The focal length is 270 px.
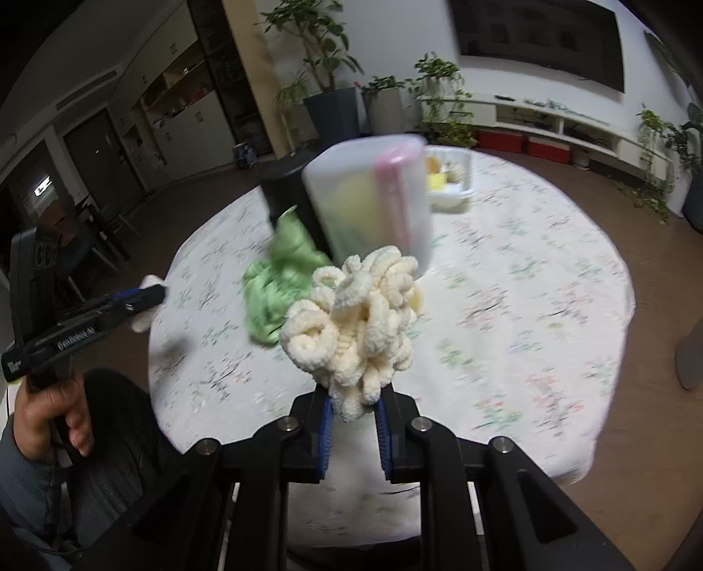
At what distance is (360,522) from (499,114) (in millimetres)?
2187

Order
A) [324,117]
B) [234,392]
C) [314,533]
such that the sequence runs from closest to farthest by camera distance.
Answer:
[314,533] → [234,392] → [324,117]

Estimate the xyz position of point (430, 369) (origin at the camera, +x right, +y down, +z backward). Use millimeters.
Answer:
(61, 50, -200)

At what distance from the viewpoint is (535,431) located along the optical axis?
0.14 metres

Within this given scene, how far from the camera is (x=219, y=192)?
2088 millimetres

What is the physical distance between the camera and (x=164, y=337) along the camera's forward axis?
28.9 centimetres

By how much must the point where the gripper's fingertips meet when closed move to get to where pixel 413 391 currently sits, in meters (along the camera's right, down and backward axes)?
(0.045, 0.028, -0.062)

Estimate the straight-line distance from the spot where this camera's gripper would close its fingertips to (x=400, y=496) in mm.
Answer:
95

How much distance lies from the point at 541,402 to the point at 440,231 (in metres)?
0.22

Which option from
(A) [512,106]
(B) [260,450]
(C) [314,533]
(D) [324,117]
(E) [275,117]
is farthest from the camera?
(E) [275,117]

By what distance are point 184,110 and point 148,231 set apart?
150.1 cm

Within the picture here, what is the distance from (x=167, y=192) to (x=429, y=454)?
426.3cm

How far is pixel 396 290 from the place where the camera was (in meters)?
0.09

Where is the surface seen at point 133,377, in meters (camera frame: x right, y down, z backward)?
(-1.162, 0.384, -1.041)

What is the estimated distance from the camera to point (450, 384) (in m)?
0.19

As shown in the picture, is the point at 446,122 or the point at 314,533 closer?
the point at 314,533

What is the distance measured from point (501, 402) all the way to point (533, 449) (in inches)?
1.78

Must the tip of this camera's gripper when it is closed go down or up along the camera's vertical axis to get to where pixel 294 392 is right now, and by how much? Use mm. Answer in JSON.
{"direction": "down", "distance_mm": 36}

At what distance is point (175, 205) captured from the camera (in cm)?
231.1

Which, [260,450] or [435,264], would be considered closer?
[260,450]

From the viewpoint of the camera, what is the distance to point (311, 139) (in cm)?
218.3

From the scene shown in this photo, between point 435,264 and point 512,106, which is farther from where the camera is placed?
point 512,106

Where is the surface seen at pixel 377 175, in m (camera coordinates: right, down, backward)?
(0.020, -0.101, -0.192)

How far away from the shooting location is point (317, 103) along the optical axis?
1595 millimetres

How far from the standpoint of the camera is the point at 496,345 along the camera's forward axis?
0.20 metres

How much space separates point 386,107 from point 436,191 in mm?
1704

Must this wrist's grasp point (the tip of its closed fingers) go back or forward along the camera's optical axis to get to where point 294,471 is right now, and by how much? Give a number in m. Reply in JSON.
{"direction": "back", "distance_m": 0.068}
